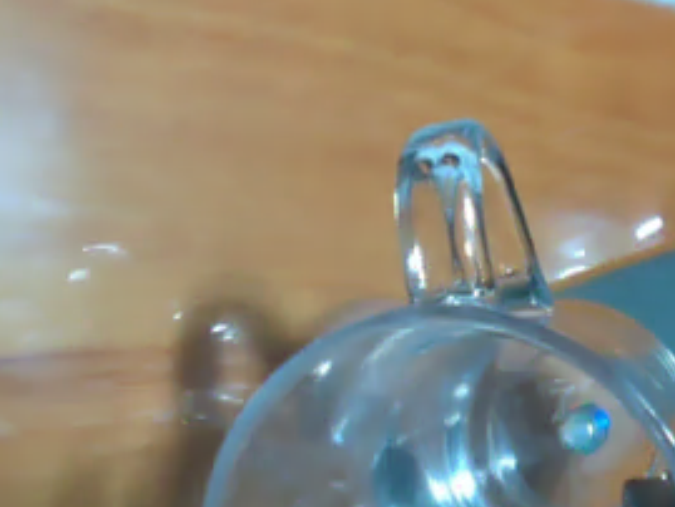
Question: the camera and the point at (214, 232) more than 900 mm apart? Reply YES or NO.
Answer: NO

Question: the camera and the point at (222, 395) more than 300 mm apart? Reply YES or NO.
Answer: YES

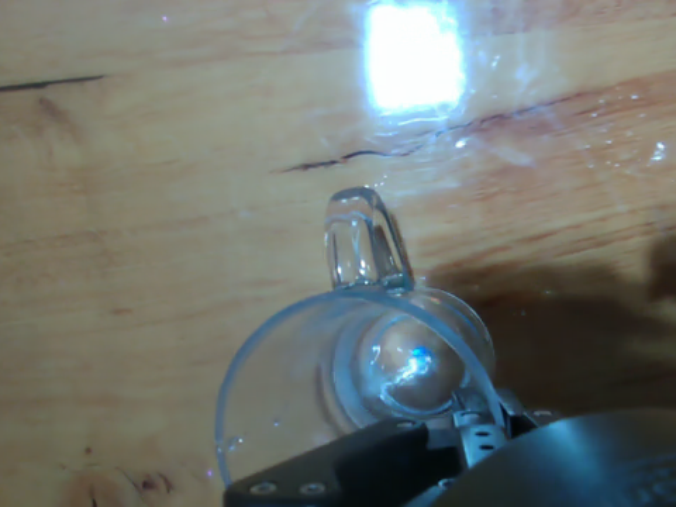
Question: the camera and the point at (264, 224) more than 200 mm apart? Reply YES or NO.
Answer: YES

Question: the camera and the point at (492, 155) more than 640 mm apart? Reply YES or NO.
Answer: NO

